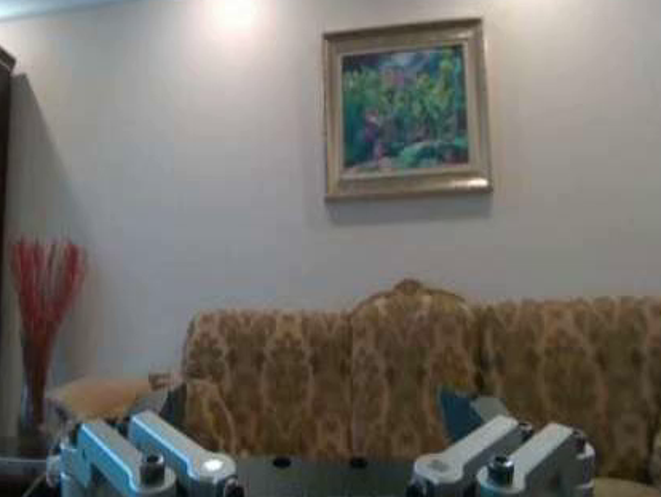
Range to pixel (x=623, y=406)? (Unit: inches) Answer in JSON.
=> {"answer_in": 79.0}
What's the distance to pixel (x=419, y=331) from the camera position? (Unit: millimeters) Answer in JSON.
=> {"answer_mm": 2185}
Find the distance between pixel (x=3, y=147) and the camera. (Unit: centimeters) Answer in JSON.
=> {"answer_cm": 269.0}
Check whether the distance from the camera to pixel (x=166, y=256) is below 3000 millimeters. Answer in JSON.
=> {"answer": true}
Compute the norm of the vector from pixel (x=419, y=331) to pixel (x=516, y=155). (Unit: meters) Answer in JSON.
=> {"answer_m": 0.822}
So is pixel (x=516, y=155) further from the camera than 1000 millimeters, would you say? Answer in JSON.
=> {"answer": true}
